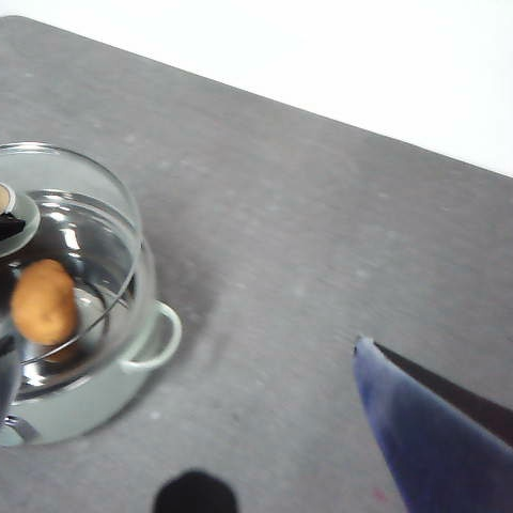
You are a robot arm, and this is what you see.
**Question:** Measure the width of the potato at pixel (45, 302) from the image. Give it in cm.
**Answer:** 6.5 centimeters

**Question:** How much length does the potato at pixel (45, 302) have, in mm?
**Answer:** 91 millimeters

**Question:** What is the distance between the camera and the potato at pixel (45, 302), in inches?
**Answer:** 19.0 inches

